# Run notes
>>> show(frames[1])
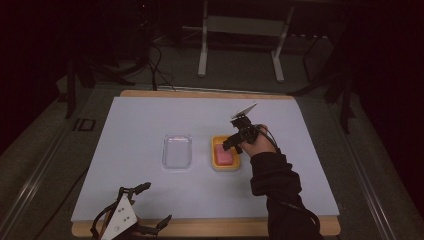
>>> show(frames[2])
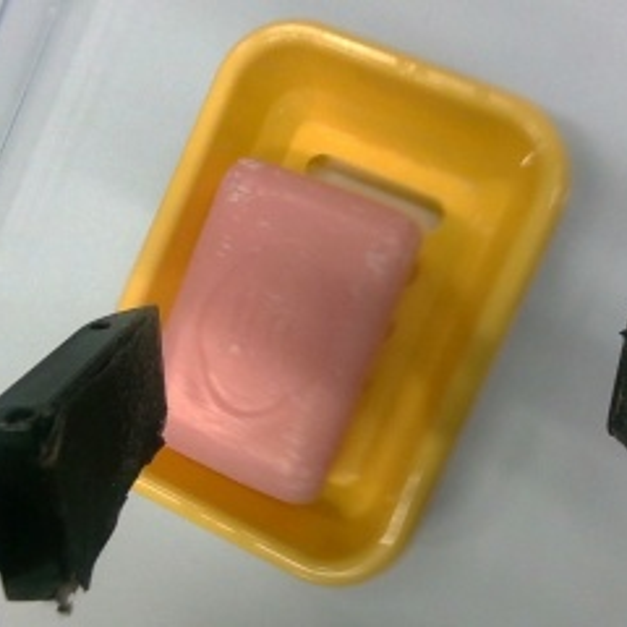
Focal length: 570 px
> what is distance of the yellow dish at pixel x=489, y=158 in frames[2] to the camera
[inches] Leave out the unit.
5.8
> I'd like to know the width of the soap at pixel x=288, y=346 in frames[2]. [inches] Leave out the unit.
1.9
